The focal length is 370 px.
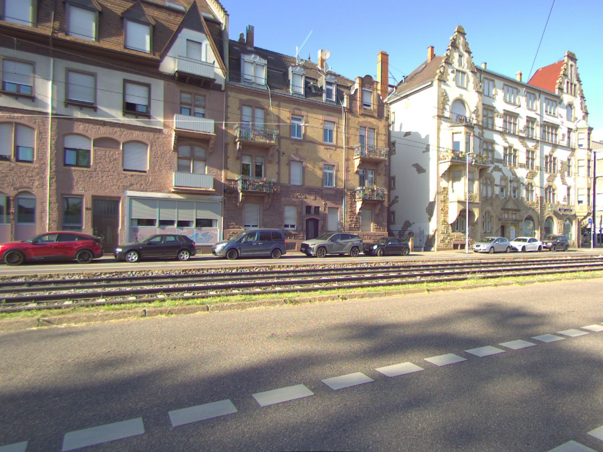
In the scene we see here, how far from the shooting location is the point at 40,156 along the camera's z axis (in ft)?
70.9

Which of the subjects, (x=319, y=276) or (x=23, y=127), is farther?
(x=23, y=127)

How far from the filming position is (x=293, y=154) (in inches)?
1136

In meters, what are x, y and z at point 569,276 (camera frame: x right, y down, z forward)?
(8.71, 1.58, 11.66)

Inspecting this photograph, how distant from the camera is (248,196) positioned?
2714cm

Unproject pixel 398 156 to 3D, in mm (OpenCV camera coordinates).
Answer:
(10528, -7246, 39998)

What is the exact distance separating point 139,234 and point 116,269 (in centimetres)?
1170

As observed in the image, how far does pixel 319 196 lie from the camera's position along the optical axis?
29.8 meters

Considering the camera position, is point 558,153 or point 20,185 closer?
point 20,185

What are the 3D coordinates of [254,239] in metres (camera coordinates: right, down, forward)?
(-2.75, 0.77, 22.25)

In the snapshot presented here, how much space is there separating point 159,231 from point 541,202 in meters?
43.5

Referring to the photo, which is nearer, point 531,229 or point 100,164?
point 100,164

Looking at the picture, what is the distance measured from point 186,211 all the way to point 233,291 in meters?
17.5

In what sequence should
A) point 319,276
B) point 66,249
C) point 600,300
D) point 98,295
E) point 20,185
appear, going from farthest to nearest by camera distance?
point 20,185
point 66,249
point 319,276
point 98,295
point 600,300

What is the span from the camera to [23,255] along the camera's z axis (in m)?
17.5

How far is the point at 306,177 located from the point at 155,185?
36.3 feet

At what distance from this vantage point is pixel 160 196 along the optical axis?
79.9ft

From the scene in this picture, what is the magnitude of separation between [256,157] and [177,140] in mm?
5498

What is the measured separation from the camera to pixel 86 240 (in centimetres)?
1861

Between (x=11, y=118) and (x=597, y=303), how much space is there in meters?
26.8

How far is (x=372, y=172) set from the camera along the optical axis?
32.3m

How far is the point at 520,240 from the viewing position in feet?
115

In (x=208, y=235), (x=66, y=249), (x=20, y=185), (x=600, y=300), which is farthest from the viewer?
(x=208, y=235)
